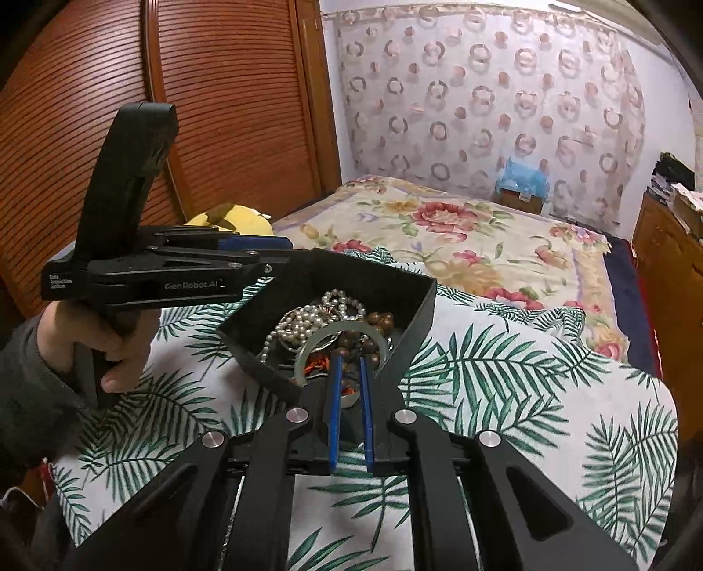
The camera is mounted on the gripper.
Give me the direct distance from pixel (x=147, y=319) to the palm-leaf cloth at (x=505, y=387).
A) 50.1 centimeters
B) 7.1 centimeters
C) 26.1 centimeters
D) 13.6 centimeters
C
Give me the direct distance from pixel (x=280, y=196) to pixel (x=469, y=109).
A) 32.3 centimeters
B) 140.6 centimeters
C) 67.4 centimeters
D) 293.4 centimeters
B
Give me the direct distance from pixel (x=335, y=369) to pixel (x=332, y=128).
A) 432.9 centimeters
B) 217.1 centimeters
B
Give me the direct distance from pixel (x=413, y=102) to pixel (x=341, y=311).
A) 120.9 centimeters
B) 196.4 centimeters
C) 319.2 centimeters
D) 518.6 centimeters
B
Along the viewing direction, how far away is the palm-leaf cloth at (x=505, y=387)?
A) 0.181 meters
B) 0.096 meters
A
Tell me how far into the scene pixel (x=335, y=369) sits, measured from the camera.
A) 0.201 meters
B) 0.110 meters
B
